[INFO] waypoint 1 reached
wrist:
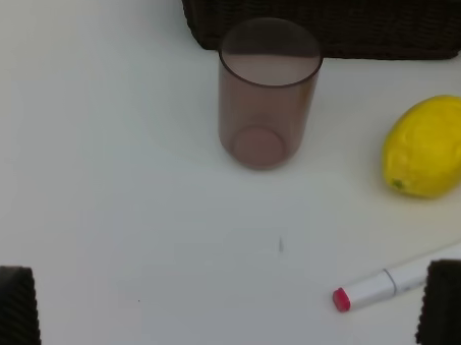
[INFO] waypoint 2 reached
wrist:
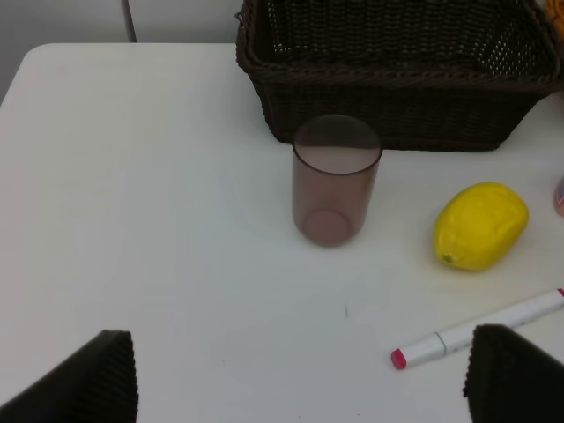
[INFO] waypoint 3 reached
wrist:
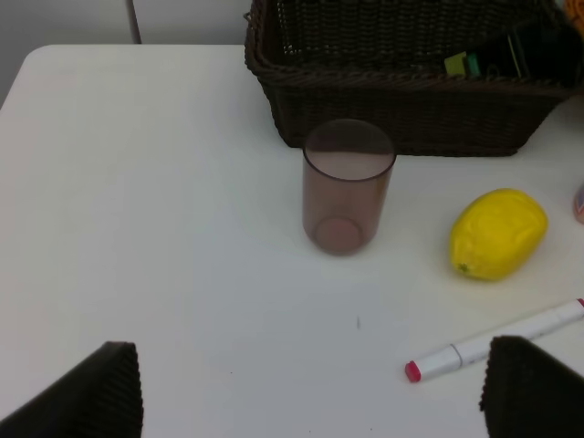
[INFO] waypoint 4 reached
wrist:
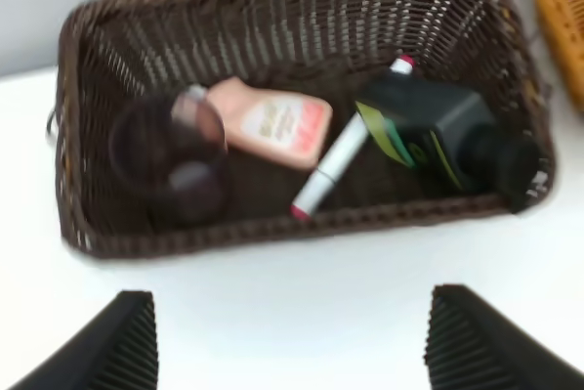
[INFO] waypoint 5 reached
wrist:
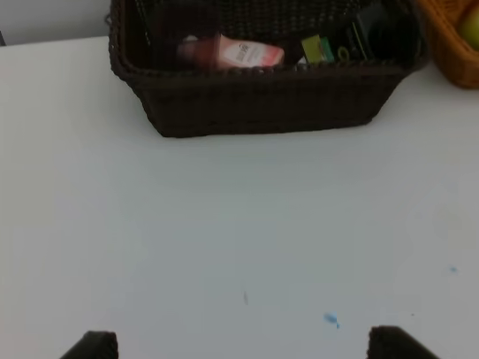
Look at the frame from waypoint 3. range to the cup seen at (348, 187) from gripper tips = 26.6cm.
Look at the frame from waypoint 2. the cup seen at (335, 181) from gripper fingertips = 26.6cm.
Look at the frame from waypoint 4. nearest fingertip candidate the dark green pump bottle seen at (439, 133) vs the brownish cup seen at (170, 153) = The dark green pump bottle.
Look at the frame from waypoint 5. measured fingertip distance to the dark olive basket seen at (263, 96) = 40.6cm.
